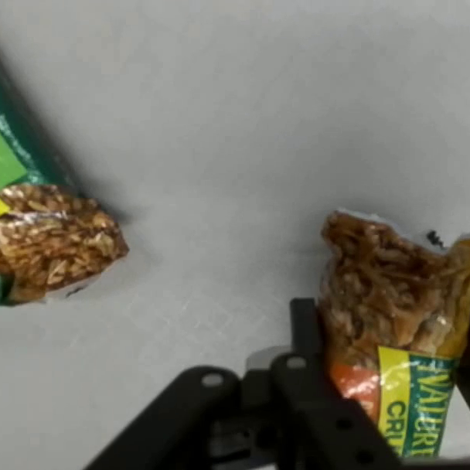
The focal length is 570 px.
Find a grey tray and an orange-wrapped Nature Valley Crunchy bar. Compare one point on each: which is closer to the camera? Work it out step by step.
Grey tray: at (241, 114), depth ≈ 18.8 cm
Orange-wrapped Nature Valley Crunchy bar: at (400, 283), depth ≈ 14.3 cm
Compare the depths: 14.3 < 18.8
Answer: orange-wrapped Nature Valley Crunchy bar
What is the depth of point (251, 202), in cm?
19.9
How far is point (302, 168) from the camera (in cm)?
19.4
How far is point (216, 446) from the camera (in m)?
0.12
